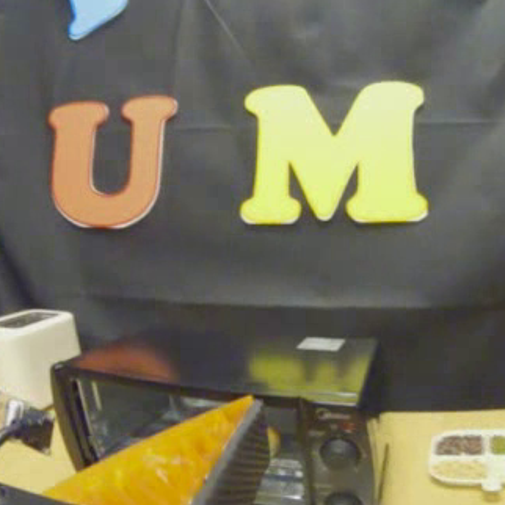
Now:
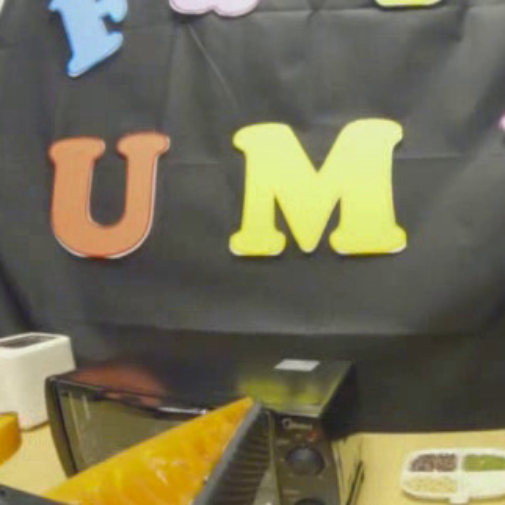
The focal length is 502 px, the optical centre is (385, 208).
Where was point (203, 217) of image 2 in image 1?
[213, 184]
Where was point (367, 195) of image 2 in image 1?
[387, 161]
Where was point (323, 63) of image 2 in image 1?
[341, 24]
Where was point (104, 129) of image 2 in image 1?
[108, 93]
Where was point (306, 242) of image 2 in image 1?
[322, 210]
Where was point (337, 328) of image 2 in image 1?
[355, 301]
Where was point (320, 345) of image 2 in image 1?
[337, 319]
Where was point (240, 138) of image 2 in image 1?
[253, 101]
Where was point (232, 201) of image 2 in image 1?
[244, 167]
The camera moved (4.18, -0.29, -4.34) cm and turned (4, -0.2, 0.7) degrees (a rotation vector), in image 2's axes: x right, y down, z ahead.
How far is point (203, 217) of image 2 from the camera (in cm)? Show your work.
Match in image 1: (213, 184)
Lens distortion: too large to triangulate
Estimated depth ≈ 100.4 cm
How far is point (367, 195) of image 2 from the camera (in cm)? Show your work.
Match in image 1: (387, 161)
Lens distortion: too large to triangulate
Estimated depth ≈ 100.1 cm
